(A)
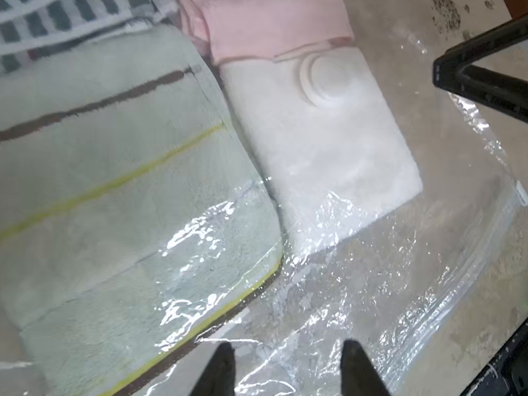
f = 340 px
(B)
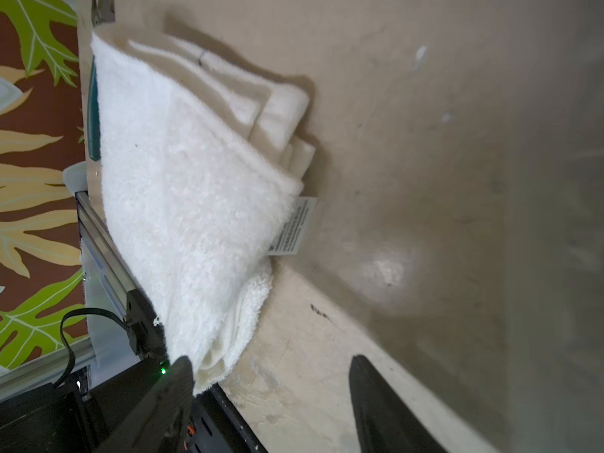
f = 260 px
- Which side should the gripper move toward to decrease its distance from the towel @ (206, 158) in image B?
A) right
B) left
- B
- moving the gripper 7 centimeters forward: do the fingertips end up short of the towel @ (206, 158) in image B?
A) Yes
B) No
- B
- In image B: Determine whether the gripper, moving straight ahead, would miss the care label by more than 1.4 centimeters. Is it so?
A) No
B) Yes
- B
